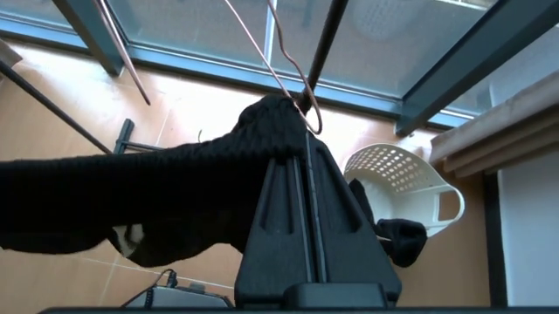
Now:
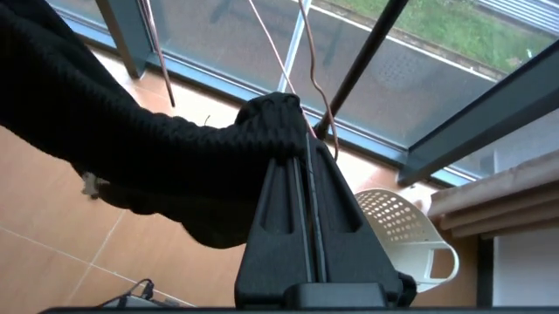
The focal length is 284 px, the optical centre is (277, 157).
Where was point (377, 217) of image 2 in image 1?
[380, 171]
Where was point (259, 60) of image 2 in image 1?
[236, 34]
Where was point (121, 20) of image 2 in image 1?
[85, 17]
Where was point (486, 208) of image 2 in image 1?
[486, 144]
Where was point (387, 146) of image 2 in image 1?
[380, 99]
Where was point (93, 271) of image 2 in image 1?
[117, 270]
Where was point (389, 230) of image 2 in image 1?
[393, 182]
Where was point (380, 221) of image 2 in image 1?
[384, 175]
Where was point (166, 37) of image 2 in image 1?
[136, 27]
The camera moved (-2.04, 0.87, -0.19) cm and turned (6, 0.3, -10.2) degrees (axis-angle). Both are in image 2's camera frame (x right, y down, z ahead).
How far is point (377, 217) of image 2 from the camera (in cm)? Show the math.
Same point in image 1: (380, 171)
Lens distortion: small
Corrected for the turn = (380, 171) rotated by (-6, -0.3, 10.2) degrees = (373, 219)
Disparity in x = 373 - 377 = -4 px, too small to triangulate
Depth by eye ≈ 130.9 cm
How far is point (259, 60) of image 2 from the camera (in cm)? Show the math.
Same point in image 1: (236, 34)
Lens distortion: small
Corrected for the turn = (236, 34) rotated by (-6, -0.3, 10.2) degrees = (255, 63)
Disparity in x = 255 - 259 = -4 px, too small to triangulate
Depth by eye ≈ 133.5 cm
